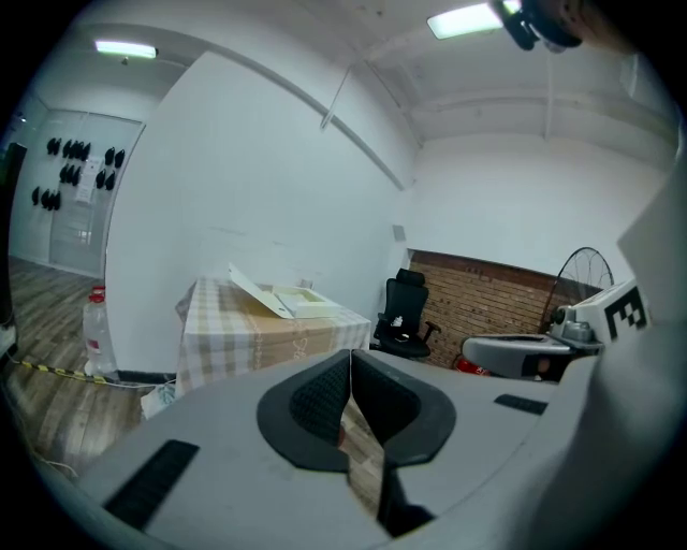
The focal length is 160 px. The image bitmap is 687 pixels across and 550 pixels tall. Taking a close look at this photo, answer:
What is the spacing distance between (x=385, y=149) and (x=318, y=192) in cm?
100.0

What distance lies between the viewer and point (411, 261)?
2021 mm

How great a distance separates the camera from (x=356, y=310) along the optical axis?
1734 millimetres

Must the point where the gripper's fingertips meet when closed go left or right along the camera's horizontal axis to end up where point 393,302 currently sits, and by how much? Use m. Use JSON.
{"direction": "right", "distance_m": 0.525}

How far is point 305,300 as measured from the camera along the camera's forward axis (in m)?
0.907

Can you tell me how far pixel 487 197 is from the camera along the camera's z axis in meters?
1.314

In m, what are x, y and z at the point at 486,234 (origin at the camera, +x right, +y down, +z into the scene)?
(1.414, -0.388, 1.313)

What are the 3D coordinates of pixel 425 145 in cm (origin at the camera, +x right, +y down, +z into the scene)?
(115.2, -186.6, 186.4)

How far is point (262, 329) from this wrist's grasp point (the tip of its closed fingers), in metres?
0.474

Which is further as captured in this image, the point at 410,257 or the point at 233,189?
the point at 410,257

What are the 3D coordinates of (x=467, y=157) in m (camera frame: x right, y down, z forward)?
(1.491, -1.432, 1.465)

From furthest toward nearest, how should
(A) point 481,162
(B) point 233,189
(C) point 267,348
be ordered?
(A) point 481,162, (B) point 233,189, (C) point 267,348

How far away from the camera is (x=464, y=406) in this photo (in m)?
0.042

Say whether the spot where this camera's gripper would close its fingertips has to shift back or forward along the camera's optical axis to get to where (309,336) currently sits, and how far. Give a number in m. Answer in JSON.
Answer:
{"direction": "forward", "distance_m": 0.473}

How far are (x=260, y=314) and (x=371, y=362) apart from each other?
600 mm

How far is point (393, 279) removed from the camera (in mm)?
1848

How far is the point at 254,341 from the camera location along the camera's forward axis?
1.429 ft

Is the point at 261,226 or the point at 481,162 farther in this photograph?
the point at 481,162

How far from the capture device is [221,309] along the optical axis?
49.1 centimetres

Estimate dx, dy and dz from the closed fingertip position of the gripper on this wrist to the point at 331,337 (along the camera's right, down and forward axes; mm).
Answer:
(-75, 226, 558)

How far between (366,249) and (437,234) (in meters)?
0.838

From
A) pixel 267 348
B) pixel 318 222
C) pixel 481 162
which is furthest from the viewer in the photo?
pixel 481 162

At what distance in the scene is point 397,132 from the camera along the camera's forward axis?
59.94 inches

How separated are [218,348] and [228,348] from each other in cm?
2.8

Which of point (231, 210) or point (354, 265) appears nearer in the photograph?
point (231, 210)

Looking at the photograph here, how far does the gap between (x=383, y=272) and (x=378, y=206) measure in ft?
2.519

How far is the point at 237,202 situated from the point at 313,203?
521mm
